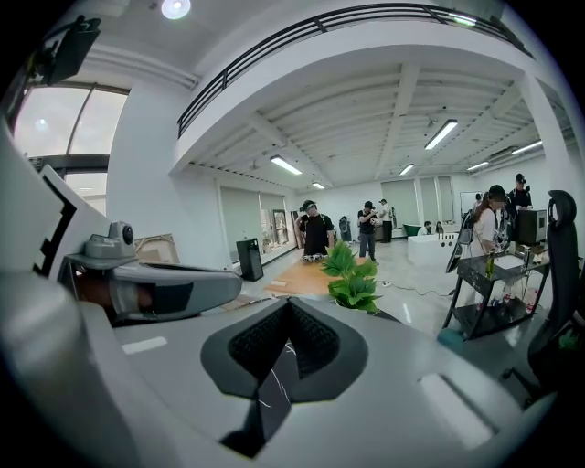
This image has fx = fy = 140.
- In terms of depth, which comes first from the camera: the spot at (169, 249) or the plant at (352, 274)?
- Comparing how far the spot at (169, 249) and the plant at (352, 274) are from the camera, the nearer is the plant at (352, 274).
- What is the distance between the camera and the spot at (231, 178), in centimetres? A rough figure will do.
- From where the picture was taken, the spot at (231, 178) is about 343 centimetres away.
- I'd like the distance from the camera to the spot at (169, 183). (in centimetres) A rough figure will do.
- The spot at (169, 183) lies at roughly 204 centimetres from the camera.
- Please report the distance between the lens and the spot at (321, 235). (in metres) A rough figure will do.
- Measured from the camera, the spot at (321, 235) is 2.14 metres away.
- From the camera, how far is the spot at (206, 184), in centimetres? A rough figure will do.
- The camera is separated from the spot at (206, 184) by 280 centimetres.
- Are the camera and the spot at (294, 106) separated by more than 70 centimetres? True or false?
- true
